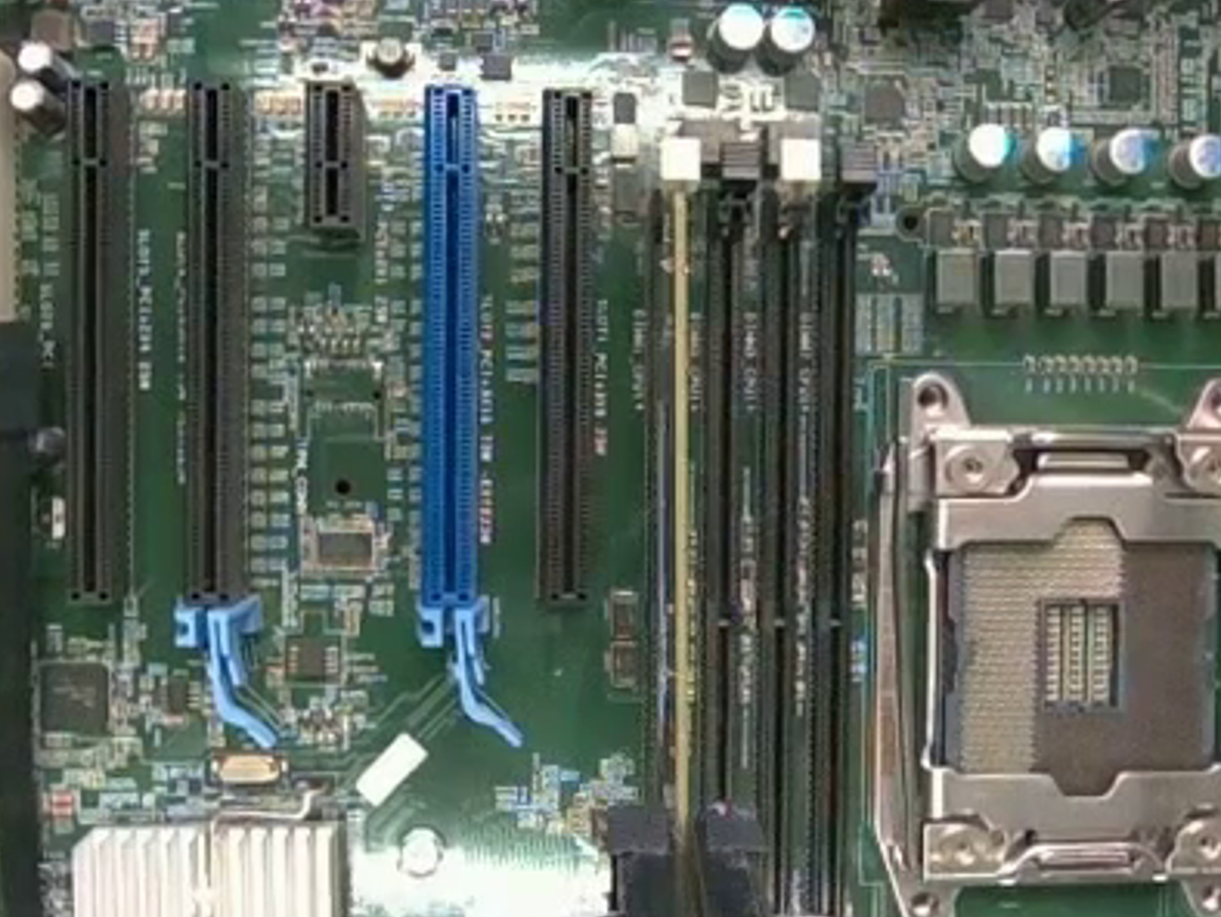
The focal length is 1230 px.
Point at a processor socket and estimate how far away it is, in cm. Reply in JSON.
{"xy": [1073, 732], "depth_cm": 22.4}
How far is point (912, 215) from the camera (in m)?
0.223
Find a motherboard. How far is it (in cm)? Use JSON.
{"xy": [708, 168], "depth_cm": 21.6}
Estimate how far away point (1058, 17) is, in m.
0.225
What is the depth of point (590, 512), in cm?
22.0
